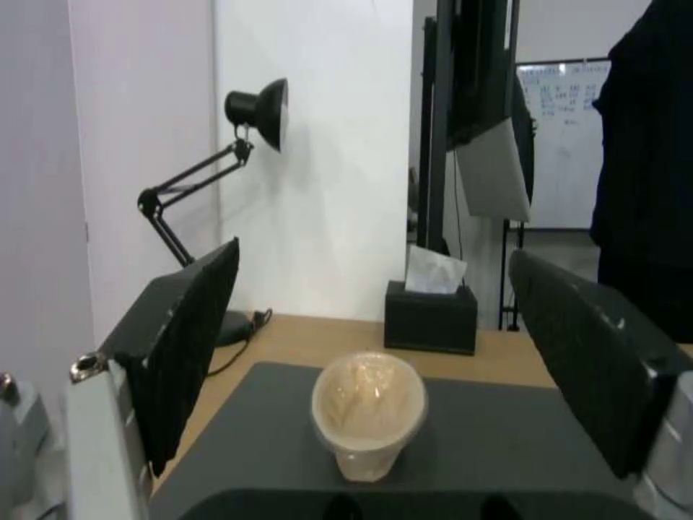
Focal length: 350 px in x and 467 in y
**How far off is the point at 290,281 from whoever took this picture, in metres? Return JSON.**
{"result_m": 0.997}

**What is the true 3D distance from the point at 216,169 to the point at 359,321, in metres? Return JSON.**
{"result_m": 0.506}

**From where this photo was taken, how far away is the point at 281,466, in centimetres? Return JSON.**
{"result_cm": 46.1}

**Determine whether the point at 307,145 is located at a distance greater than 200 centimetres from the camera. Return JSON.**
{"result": false}

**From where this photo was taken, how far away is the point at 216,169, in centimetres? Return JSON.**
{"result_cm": 98.5}

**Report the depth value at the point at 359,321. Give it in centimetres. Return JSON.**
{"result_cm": 95.2}

